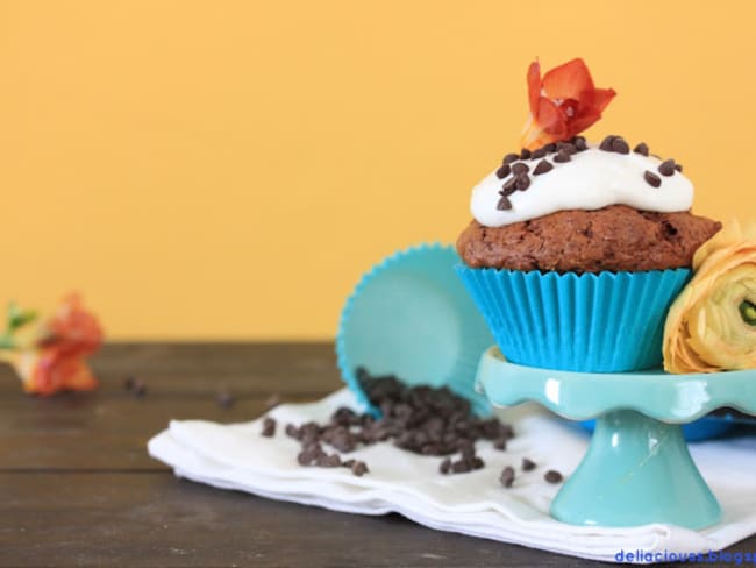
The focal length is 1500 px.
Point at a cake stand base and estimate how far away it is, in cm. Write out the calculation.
Location: (636, 477)
Endpoints: (571, 475), (705, 482)
Span in the image = √((705 - 571)² + (482 - 475)²) = 134 px
Physical span ≈ 4.0 cm
Distance from the camera = focal length · physical span / span in the image = 1500 · 4.0 / 134 = 44.8 cm
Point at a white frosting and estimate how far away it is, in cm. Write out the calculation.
Location: (584, 189)
Endpoints: (472, 198), (689, 179)
Span in the image = √((689 - 472)² + (198 - 179)²) = 218 px
Physical span ≈ 6.3 cm
Distance from the camera = focal length · physical span / span in the image = 1500 · 6.3 / 218 = 43.3 cm
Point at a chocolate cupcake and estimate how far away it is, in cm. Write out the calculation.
Location: (580, 241)
Endpoints: (576, 59), (583, 369)
Span in the image = √((583 - 576)² + (369 - 59)²) = 310 px
Physical span ≈ 9.1 cm
Distance from the camera = focal length · physical span / span in the image = 1500 · 9.1 / 310 = 44.0 cm
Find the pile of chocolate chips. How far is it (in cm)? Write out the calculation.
Location: (399, 425)
Endpoints: (262, 432), (508, 425)
Span in the image = √((508 - 262)² + (432 - 425)²) = 246 px
Physical span ≈ 9.3 cm
Distance from the camera = focal length · physical span / span in the image = 1500 · 9.3 / 246 = 56.7 cm
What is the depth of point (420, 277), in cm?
63.8
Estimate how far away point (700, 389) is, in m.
0.423
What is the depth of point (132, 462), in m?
0.537
